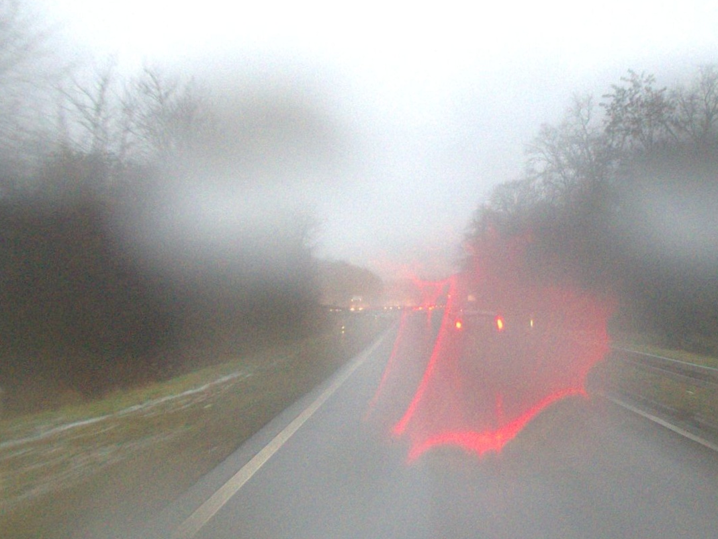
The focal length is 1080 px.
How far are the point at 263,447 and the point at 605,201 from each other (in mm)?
56963

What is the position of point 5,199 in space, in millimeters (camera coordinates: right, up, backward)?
(-6967, 1298, -22123)

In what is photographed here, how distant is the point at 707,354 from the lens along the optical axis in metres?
25.1

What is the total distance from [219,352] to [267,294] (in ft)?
62.7

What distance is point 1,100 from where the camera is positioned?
2196 centimetres

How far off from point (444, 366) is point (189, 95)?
47.8 feet

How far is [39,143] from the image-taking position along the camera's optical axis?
25.8m

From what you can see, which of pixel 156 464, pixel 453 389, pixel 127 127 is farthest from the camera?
pixel 127 127

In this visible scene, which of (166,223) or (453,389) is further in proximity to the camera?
(166,223)

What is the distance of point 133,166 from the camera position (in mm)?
31881

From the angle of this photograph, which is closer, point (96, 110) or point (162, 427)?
point (162, 427)

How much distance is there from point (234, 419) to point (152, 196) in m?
24.1

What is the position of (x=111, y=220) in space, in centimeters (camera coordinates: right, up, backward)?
(-587, 109, -2651)

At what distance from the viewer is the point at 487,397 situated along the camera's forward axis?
94.6ft

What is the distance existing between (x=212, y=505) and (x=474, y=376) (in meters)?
20.9

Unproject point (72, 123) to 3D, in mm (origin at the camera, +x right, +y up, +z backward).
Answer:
(-7512, 3644, -29425)

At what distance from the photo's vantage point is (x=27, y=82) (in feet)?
72.0

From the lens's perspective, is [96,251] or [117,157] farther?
[117,157]

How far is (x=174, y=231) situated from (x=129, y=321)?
684cm

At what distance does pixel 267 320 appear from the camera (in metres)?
54.3

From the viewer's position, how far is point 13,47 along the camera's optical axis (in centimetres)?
2195

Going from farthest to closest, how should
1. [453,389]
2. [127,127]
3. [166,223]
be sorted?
1. [166,223]
2. [127,127]
3. [453,389]

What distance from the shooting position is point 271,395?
737 inches
